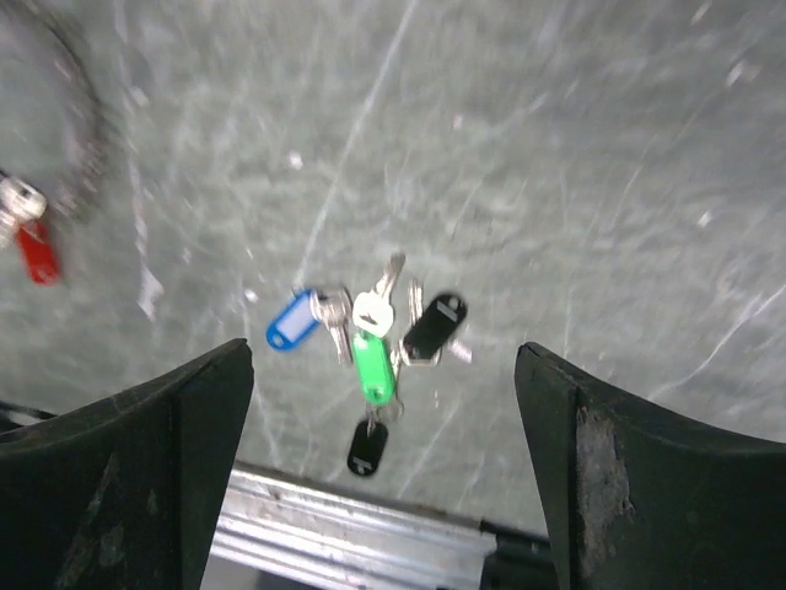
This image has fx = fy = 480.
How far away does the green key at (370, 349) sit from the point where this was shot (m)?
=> 0.304 m from the camera.
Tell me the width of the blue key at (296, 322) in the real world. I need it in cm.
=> 2.2 cm, roughly.
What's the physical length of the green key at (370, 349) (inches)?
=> It measures roughly 1.9 in.
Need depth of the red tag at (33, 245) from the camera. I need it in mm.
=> Roughly 341 mm.
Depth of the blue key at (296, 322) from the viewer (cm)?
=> Looks like 31.0 cm.
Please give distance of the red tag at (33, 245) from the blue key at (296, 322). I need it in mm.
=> Approximately 204 mm.
